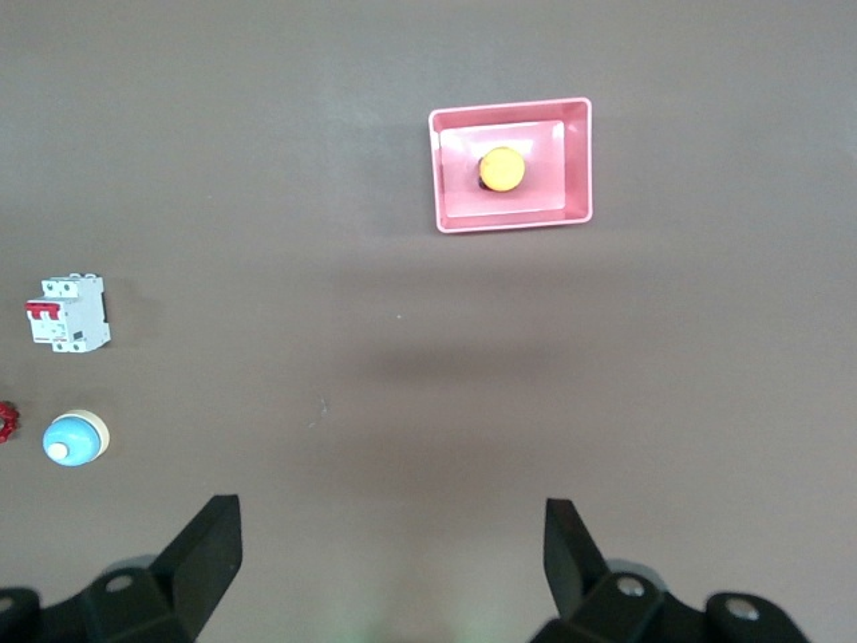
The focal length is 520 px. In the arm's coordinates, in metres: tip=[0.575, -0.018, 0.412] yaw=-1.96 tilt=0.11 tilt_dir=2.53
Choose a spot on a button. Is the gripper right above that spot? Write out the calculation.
Button: at (501, 170)
Where the gripper would land: (427, 294)
Error right in the image ≈ 0.069 m
Error up in the image ≈ 0.125 m
Image right, in the arm's axes = (cos(yaw), sin(yaw)) = (cos(-1.96), sin(-1.96)) = (-0.379, -0.925)
Image up, in the arm's axes = (-sin(yaw), cos(yaw)) = (0.925, -0.379)
Move = error right · image right + error up · image up = 0.069 · (-0.379, -0.925) + 0.125 · (0.925, -0.379) = (0.089, -0.111) m
Goal = tip + move = (0.575, -0.018) + (0.089, -0.111) = (0.664, -0.129) m
Distance to move = √(0.089² + (-0.111)²) = 0.142 m
Lined up (within 0.02 m)? 0.142 ≥ 0.02, so no
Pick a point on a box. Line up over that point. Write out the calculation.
Box: at (577, 162)
Where the gripper would land: (427, 294)
Error right in the image ≈ 0.147 m
Error up in the image ≈ 0.135 m
Image right, in the arm's axes = (cos(yaw), sin(yaw)) = (cos(-1.96), sin(-1.96)) = (-0.379, -0.925)
Image up, in the arm's axes = (-sin(yaw), cos(yaw)) = (0.925, -0.379)
Move = error right · image right + error up · image up = 0.147 · (-0.379, -0.925) + 0.135 · (0.925, -0.379) = (0.069, -0.187) m
Goal = tip + move = (0.575, -0.018) + (0.069, -0.187) = (0.644, -0.205) m
Distance to move = √(0.069² + (-0.187)²) = 0.199 m
Lined up before the move (within 0.02 m)? 0.199 ≥ 0.02, so no
